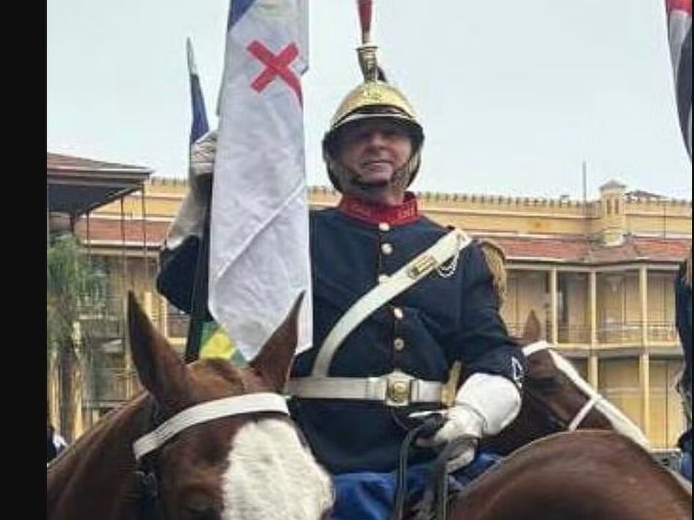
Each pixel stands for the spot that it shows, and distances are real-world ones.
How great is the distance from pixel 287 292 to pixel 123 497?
2.67 feet

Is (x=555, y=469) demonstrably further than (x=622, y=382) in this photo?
No

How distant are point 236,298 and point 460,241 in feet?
3.10

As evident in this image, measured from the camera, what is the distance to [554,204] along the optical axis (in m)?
23.2

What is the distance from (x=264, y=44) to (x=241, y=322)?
29.7 inches

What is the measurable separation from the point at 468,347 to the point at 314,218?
61 cm

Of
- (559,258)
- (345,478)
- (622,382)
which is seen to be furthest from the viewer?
(622,382)

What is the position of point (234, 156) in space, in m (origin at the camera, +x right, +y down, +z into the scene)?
(-0.30, -0.28, 4.69)

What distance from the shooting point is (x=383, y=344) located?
5054mm

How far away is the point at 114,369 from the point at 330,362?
8297 mm

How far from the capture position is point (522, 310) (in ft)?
39.5

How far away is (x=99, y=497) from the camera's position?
14.0 feet

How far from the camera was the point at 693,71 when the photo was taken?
3.95m

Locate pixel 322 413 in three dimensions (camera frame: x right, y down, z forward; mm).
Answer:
(-68, 435, 4986)

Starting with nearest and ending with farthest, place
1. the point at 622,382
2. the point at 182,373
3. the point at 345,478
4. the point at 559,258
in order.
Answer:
the point at 182,373 < the point at 345,478 < the point at 559,258 < the point at 622,382

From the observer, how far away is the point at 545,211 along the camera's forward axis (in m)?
21.6

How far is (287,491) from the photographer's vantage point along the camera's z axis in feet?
12.7

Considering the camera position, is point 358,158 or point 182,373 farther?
point 358,158

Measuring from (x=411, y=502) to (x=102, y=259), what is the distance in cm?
1659

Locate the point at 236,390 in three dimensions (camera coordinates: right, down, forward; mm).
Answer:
(-258, 304, 4089)

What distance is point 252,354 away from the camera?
466 centimetres

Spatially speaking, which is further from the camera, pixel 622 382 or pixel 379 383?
pixel 622 382

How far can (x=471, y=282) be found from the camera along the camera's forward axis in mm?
5312
